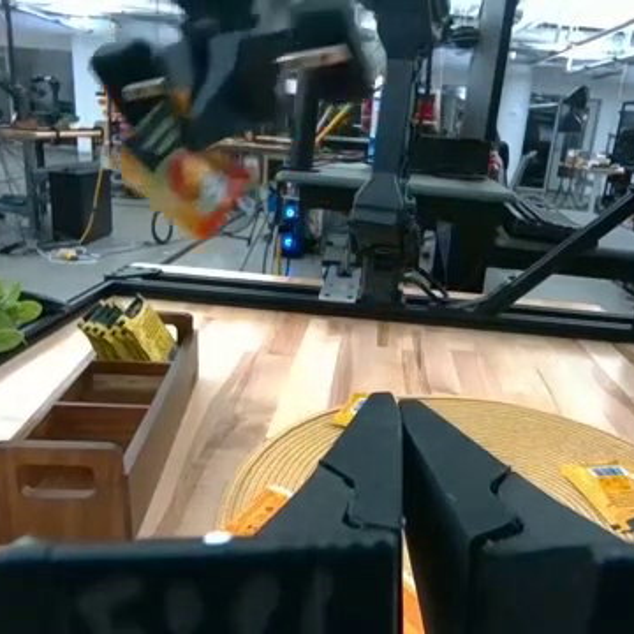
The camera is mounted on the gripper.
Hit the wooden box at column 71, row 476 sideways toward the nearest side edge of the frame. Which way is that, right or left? left
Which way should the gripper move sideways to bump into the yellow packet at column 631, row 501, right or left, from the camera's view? right
